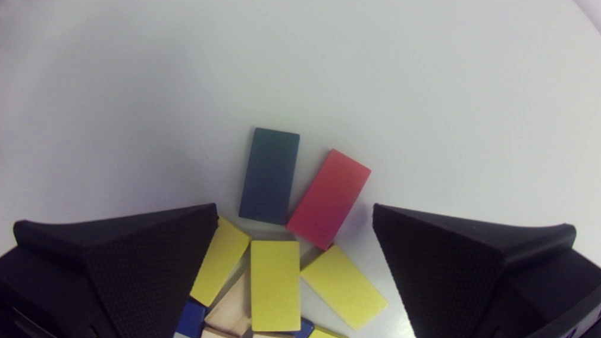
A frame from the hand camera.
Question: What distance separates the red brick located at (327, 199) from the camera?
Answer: 12.1 centimeters

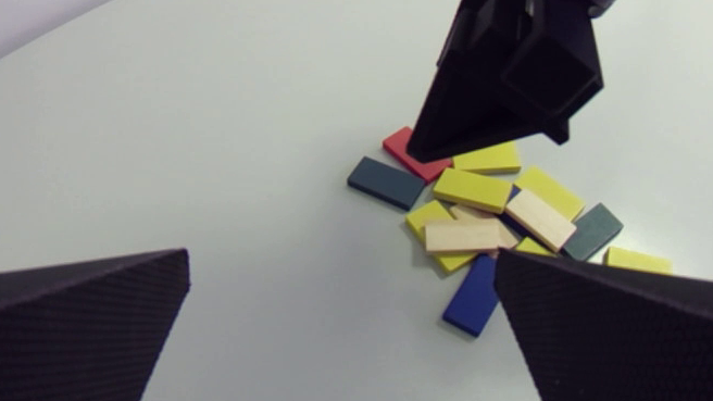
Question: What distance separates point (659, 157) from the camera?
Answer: 29.2 centimeters

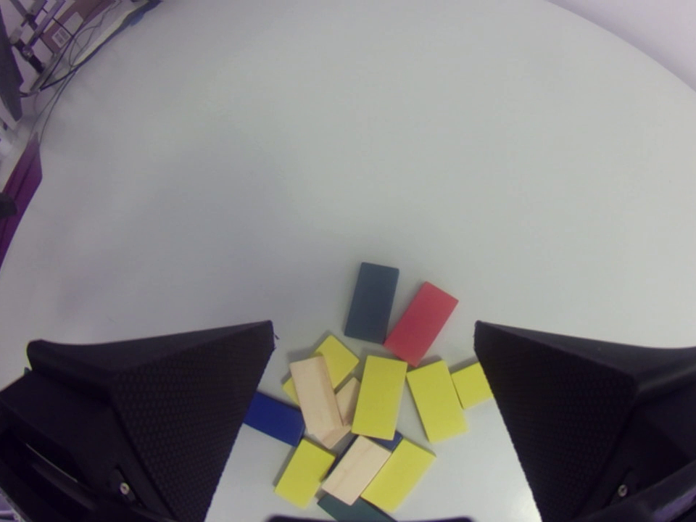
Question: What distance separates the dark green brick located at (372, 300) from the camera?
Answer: 17.8 centimeters

